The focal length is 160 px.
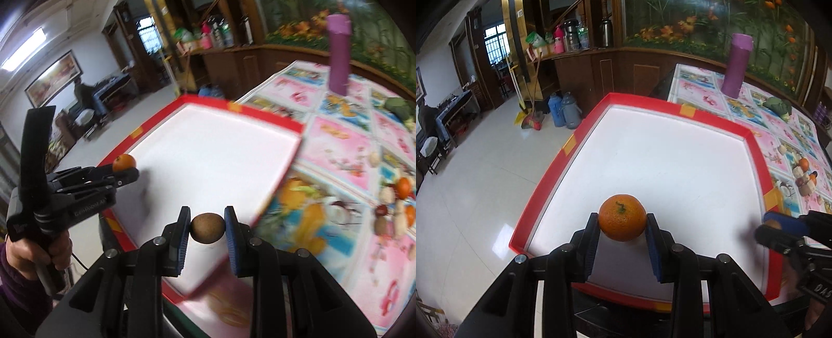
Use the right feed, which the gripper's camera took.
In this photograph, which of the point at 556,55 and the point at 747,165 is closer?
the point at 747,165

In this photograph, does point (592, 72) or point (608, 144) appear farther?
point (592, 72)

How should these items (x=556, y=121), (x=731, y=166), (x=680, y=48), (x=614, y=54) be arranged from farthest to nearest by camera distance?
(x=556, y=121)
(x=614, y=54)
(x=680, y=48)
(x=731, y=166)

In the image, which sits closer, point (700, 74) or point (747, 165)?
point (747, 165)

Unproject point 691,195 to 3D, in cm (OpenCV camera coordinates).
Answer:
(7.3, 2.2, 15.9)

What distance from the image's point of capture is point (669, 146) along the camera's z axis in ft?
0.666

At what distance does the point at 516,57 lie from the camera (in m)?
1.185

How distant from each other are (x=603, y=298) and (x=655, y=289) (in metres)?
0.044

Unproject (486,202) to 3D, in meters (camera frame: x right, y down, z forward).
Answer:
(-1.199, 0.238, 1.019)

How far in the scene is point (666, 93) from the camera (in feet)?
1.061

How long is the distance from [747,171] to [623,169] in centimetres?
18.5

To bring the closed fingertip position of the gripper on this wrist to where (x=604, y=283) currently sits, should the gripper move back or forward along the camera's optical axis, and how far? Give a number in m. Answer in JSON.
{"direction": "back", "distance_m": 0.020}

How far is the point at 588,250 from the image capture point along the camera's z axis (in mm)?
74

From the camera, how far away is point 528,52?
109.3 cm

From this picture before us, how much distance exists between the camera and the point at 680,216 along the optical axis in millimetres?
145

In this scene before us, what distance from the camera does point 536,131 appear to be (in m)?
1.563

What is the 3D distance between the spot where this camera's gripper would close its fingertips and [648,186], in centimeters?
5.1

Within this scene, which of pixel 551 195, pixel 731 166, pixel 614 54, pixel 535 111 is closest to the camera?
pixel 551 195

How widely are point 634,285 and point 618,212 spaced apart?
2.67 inches

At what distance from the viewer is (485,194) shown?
42.16 inches

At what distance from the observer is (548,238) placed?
130 mm

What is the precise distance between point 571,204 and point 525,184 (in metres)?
1.225

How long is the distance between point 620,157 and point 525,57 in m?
1.931

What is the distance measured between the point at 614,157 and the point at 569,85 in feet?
4.973

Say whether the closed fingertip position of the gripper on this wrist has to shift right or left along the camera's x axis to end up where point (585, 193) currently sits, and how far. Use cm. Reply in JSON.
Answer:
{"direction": "left", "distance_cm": 3.8}

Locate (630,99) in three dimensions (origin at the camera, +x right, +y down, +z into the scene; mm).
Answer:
(14, -126, 243)

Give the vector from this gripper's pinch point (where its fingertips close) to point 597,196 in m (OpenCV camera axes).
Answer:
(-0.025, -0.014, 0.027)
